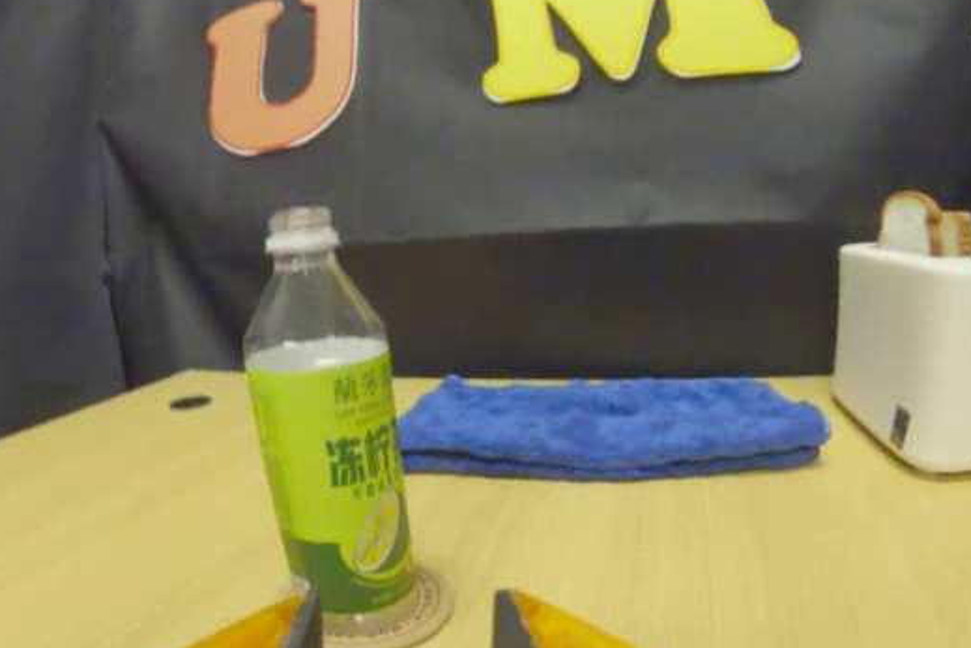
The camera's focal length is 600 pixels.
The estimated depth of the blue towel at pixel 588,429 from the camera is 44 centimeters.
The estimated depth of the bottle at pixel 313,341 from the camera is 21 centimeters.
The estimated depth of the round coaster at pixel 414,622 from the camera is 25 centimeters.
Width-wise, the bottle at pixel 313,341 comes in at 5 centimeters.
